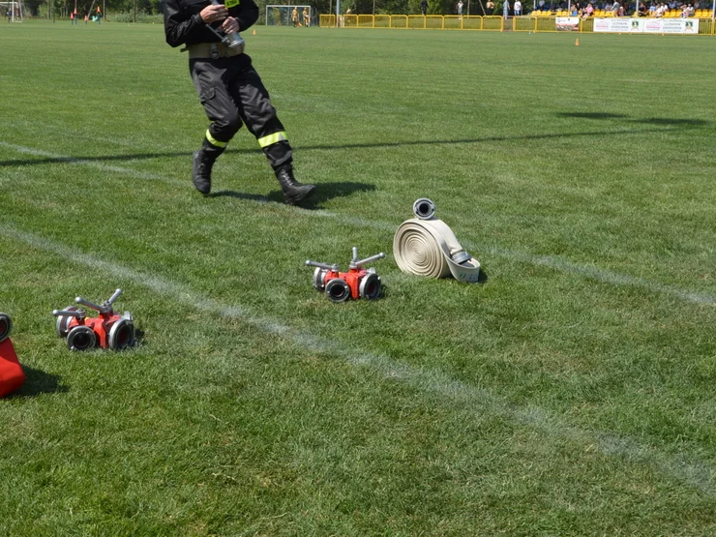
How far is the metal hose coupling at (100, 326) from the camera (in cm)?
370.1
